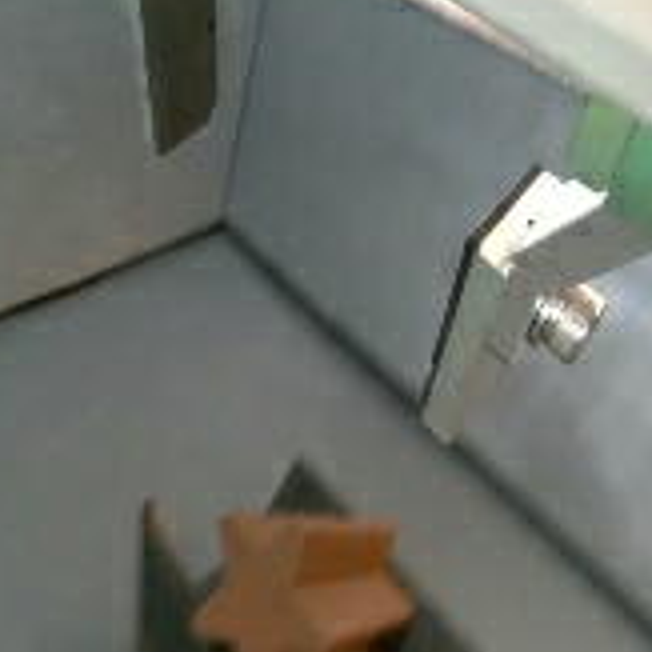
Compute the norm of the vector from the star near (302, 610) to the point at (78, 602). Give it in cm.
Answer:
The vector from the star near (302, 610) to the point at (78, 602) has a length of 14.3 centimeters.
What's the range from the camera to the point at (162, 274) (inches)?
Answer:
The point at (162, 274) sits 18.8 inches from the camera.
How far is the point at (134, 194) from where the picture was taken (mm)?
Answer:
The depth of the point at (134, 194) is 472 millimeters.
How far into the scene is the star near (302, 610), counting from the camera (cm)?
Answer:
The estimated depth of the star near (302, 610) from the camera is 20.9 centimeters.
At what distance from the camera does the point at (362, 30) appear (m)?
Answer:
The point at (362, 30) appears at a camera distance of 0.530 meters.
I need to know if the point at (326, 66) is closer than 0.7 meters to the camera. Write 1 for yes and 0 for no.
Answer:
1
